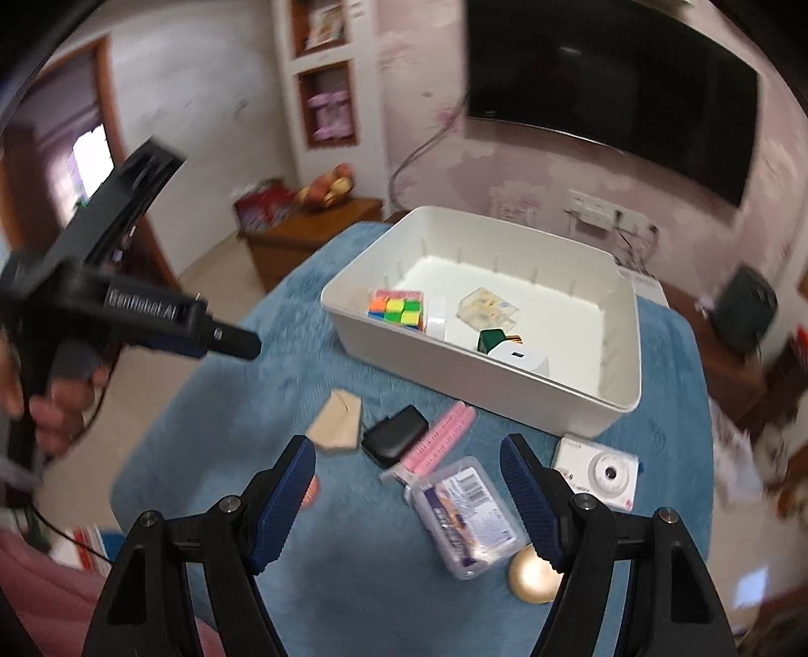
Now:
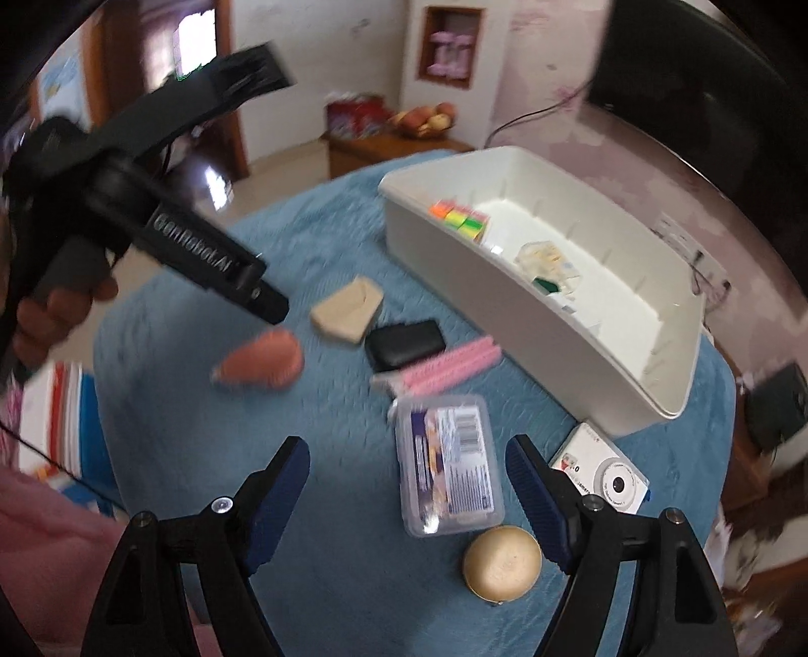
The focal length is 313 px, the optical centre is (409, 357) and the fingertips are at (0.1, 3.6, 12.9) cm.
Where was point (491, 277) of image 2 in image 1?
[441, 355]
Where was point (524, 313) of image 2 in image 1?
[479, 374]
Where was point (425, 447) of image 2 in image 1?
[445, 514]
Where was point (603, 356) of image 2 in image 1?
[557, 387]
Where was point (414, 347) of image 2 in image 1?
[404, 436]
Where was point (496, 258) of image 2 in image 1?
[441, 336]
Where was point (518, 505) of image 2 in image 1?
[521, 521]
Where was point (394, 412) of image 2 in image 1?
[409, 495]
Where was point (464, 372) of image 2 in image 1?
[451, 440]
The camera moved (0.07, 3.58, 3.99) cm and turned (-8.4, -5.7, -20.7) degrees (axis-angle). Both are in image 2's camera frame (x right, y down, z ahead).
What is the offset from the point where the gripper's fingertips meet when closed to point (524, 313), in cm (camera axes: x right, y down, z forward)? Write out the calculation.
Same point in image 1: (479, 374)
Lens distortion: too large to triangulate
Depth: about 21.1 cm
Right of the camera: about 8.2 cm
Down from the camera: about -3.2 cm
From the fingertips = (right, down, depth) - fingertips = (8.2, -3.2, 21.1) - (0.1, 3.6, 12.9) = (8.1, -6.8, 8.2) cm
Between the fingers? no
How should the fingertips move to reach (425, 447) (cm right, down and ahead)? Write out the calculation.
Same point in image 1: (445, 514)
Lens distortion: too large to triangulate
Depth: about 18.2 cm
Right of the camera: about 0.9 cm
Down from the camera: about 5.4 cm
From the fingertips = (right, down, depth) - fingertips = (0.9, 5.4, 18.2) - (0.1, 3.6, 12.9) = (0.8, 1.8, 5.3) cm
Between the fingers? no
